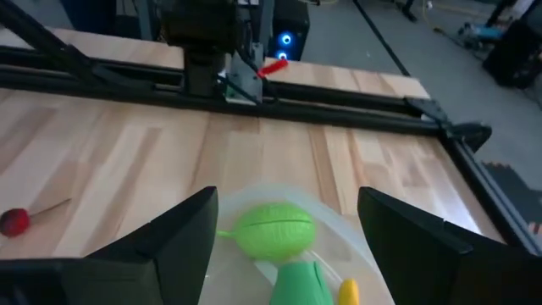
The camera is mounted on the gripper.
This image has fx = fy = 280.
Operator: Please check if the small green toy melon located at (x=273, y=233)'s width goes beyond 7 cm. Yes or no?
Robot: No.
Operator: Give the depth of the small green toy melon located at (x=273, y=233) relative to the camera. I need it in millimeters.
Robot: 213 mm.
